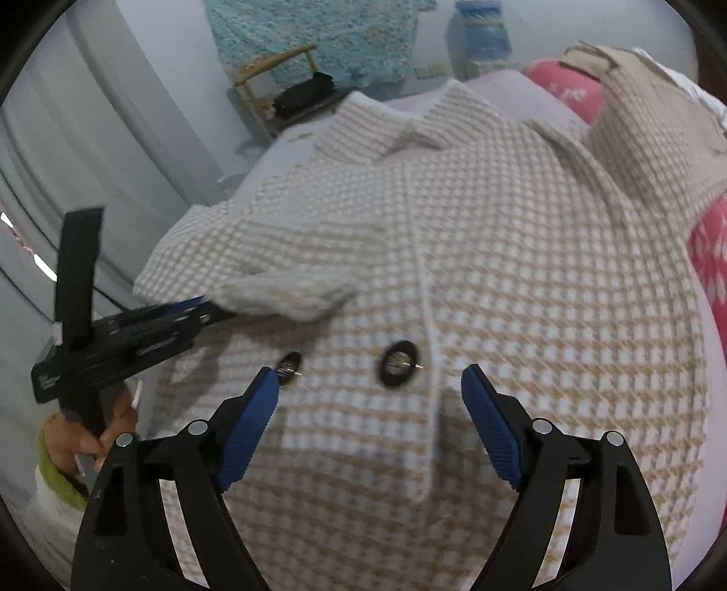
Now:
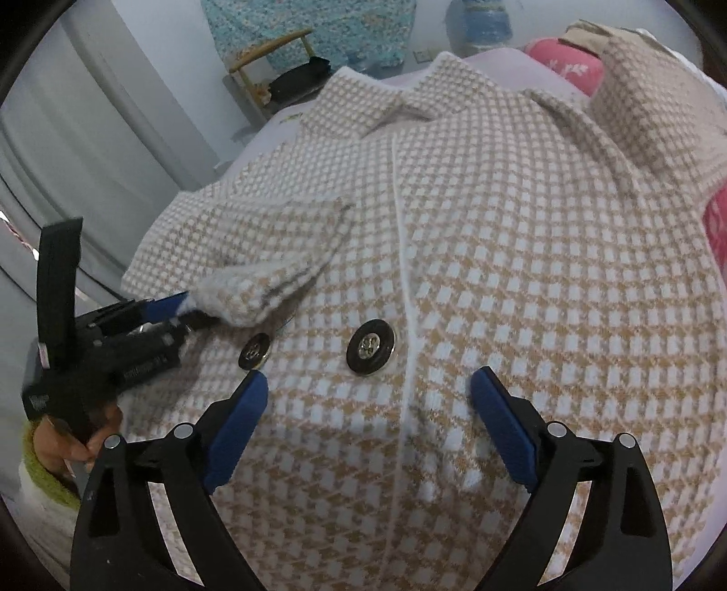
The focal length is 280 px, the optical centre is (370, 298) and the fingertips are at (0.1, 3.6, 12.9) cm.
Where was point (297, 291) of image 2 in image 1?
[329, 311]
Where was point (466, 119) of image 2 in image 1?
[474, 150]
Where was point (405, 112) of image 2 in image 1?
[415, 140]
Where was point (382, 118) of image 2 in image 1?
[394, 145]
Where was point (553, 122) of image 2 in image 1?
[554, 154]
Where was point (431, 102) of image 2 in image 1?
[441, 131]
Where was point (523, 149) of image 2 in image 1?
[527, 182]
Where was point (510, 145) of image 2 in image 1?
[515, 177]
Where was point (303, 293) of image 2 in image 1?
[331, 316]
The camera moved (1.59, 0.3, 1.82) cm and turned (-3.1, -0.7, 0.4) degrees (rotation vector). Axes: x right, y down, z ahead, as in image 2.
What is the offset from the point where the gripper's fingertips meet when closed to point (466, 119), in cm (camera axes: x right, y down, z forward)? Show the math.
In image 1: (474, 150)
Lens distortion: too large to triangulate
Depth by eye ≈ 18.8 cm
Right of the camera ≈ 8.0 cm
Down from the camera ≈ -14.9 cm
Offset = (right, down, depth) - fingertips = (8.0, -14.9, 18.8) - (0.1, 3.6, 12.9) = (7.9, -18.5, 5.9) cm
Would closing now pinch that exact spot? no
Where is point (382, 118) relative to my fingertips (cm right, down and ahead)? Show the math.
In image 1: (394, 145)
Lens distortion: too large to triangulate
Depth by eye ≈ 24.4 cm
Right of the camera ≈ 1.2 cm
Down from the camera ≈ -18.4 cm
Offset = (right, down, depth) - fingertips = (1.2, -18.4, 24.4) - (0.1, 3.6, 12.9) = (1.1, -22.0, 11.5) cm
Would closing now pinch that exact spot? no
